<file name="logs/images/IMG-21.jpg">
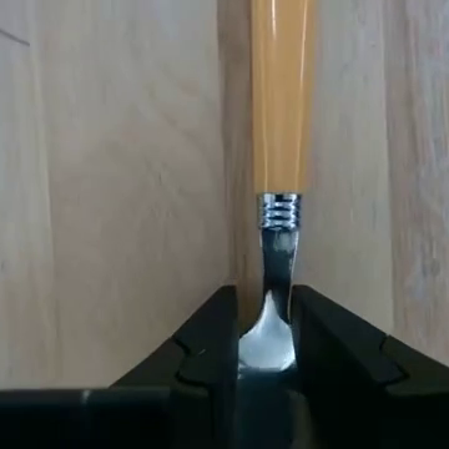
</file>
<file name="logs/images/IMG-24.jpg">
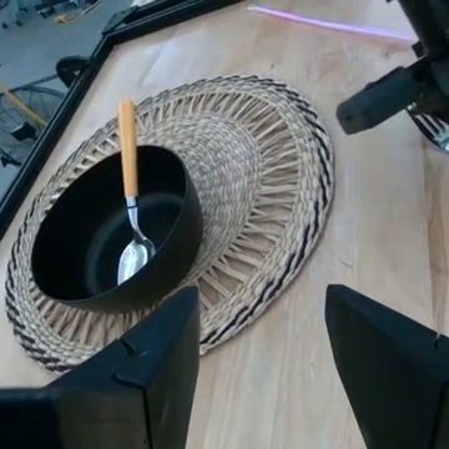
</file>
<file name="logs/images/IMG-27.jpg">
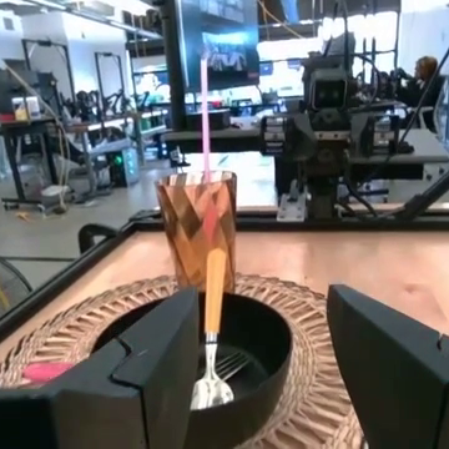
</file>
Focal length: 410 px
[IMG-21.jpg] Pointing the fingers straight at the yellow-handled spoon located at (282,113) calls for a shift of 5mm to the right and 48mm up.
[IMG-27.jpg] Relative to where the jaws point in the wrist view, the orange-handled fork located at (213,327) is 147mm down.
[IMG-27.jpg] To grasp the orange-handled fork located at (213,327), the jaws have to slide left.
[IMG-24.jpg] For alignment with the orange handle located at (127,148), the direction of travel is left.
